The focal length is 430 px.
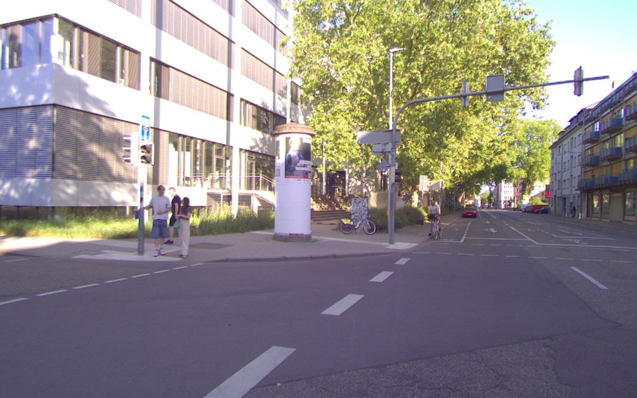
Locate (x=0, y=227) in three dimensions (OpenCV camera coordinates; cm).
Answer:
(-1147, 99, 1517)

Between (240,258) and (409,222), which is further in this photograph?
(409,222)

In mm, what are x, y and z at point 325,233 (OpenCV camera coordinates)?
(307, 1449, 18574)

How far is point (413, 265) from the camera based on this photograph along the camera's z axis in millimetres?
10381

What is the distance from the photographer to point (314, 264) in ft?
34.1

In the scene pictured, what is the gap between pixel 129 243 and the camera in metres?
13.2

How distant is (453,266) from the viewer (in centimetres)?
1041

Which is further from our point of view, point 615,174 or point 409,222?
point 615,174

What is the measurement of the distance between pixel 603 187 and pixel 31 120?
5539 cm

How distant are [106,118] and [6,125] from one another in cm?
414

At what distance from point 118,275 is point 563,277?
892 cm

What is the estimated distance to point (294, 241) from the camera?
15.2 metres

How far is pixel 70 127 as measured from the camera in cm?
1895

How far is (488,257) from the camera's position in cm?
1232

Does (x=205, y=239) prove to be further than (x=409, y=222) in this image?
No

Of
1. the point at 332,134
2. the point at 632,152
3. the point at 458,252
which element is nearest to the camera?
the point at 458,252

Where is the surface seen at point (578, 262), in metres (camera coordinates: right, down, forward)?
(6.69, 1.59, 11.31)

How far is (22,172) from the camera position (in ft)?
61.5

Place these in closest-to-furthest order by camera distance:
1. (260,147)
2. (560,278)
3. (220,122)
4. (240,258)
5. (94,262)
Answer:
(560,278) < (94,262) < (240,258) < (220,122) < (260,147)

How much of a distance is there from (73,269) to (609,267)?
40.1 feet

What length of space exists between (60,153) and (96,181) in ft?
6.96

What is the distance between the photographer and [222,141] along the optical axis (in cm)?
3028

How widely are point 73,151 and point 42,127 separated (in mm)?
1504
